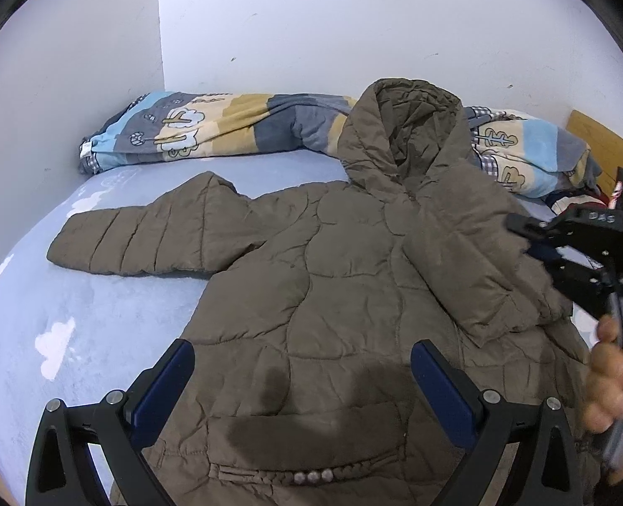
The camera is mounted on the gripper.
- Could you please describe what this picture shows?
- A brownish hooded jacket lies on a light blue bed with one sleeve extended and the other folded inward, while black grippers are positioned over it and a patterned quilt is bunched along the wall.
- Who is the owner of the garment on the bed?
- The photo cannot tell.
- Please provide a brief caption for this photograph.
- Quilted hooded jacket on a bed
- Between the folded-in sleeve located at (472, 258) and the brown quilted hooded jacket located at (325, 279), how far is it? Tell me briefly.
- 145 mm or so.
- Depth check: which is nearer the camera, the folded-in sleeve located at (472, 258) or the rolled patterned quilt located at (221, 125)? Tell me briefly.
- The folded-in sleeve is nearer the lens.
